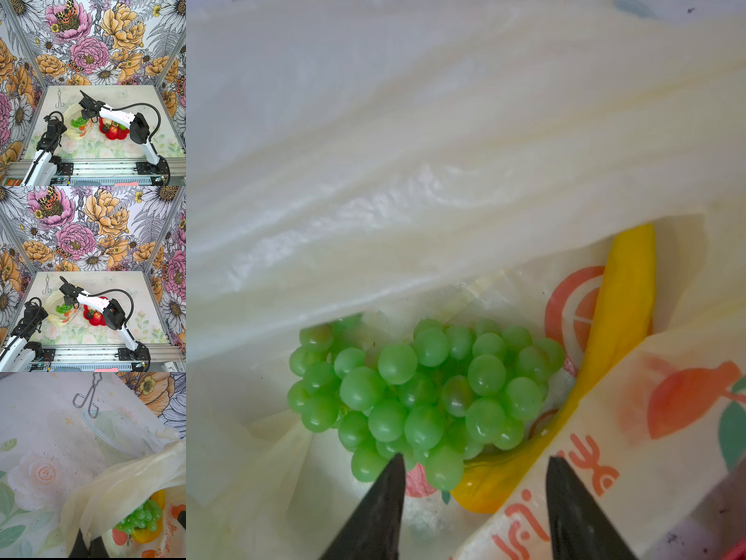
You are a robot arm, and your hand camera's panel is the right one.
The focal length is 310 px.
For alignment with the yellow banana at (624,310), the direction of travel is right.
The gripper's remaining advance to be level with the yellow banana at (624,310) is 8.1 cm.
